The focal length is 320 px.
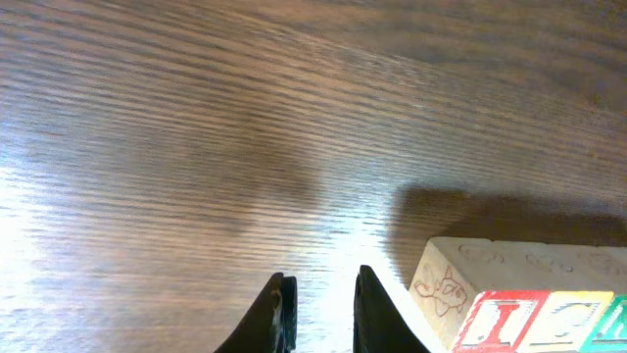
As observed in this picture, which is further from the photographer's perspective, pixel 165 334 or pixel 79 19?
pixel 165 334

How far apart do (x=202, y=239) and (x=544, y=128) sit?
0.13 m

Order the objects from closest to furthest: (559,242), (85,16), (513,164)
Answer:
1. (85,16)
2. (513,164)
3. (559,242)

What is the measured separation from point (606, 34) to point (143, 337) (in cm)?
19.4

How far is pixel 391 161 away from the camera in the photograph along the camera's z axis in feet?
0.36

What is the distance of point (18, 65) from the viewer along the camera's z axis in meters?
0.08

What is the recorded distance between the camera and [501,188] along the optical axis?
12.3 centimetres

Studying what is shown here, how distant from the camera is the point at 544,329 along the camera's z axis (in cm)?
10.2

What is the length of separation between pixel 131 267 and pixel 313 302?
2.65 inches

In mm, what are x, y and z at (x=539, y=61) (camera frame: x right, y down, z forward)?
(75, -38, 104)

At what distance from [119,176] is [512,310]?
125mm

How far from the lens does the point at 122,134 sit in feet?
0.29

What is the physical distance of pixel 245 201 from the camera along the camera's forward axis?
0.10 meters

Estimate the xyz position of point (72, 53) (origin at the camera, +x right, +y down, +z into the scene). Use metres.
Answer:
(-0.060, -0.031, 0.078)

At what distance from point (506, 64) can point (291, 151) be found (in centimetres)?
7.5

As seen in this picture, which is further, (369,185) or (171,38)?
(369,185)

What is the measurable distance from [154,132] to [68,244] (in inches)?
1.83

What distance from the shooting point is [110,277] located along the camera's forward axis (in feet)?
0.35

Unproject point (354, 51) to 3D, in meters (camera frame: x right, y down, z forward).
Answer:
(0.012, -0.036, 0.092)

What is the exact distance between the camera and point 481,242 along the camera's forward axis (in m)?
0.13

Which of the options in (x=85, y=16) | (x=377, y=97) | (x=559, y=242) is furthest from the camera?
(x=559, y=242)

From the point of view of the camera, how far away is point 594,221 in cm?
14.0

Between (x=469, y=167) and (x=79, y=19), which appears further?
(x=469, y=167)
